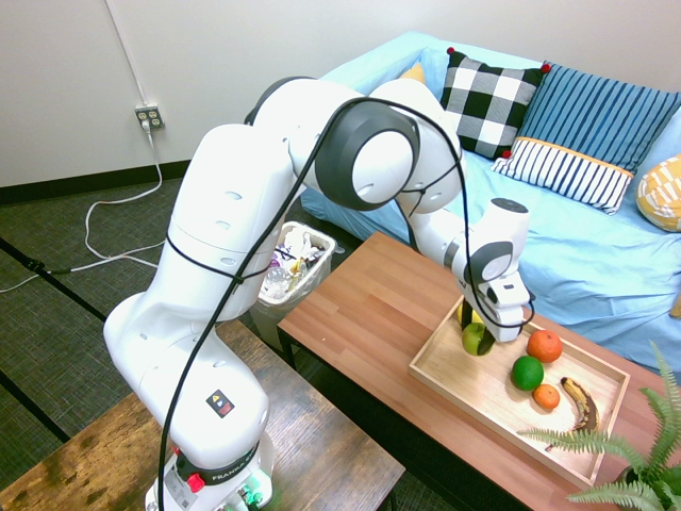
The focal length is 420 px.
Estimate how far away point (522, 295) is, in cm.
76.6
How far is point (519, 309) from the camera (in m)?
0.773
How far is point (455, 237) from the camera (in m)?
0.717
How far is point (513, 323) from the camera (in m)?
0.774
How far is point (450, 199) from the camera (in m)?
0.549
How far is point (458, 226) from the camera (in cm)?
73.2
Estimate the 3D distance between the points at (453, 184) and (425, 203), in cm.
4.4
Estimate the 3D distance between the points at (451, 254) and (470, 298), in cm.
21.8
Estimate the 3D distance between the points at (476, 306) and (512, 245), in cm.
20.1
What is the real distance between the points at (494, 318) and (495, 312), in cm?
1.3
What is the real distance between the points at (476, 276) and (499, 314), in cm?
12.2
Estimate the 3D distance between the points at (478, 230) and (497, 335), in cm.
22.5
